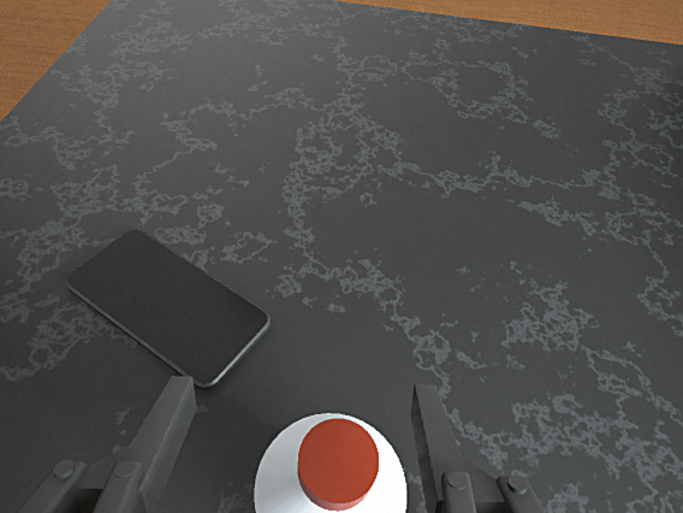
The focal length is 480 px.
Query: Say the depth of the bottle at column 330, row 488. A rough figure will do.
Result: 167 millimetres
Query: I need to know which of the spot at column 409, row 281 and the spot at column 112, row 418 is farther from the camera.
Result: the spot at column 409, row 281
Query: Quick check: how far is the bottle at column 330, row 488 from the phone at column 170, row 306? A rough figure will do.
Result: 233 millimetres
Query: Tell me how far into the scene the phone at column 170, row 306 sits, measured from the camera. A rough figure will do.
Result: 358 millimetres
Query: Find the distance between the spot at column 153, row 202 and the camera. A rough figure will do.
Result: 435 millimetres
Query: Can you tell if the spot at column 262, row 177 is more than 210 millimetres away from the camera?
Result: yes
Query: Is it the spot at column 520, row 273 or the spot at column 18, row 296 that's closer to the camera?
Result: the spot at column 18, row 296
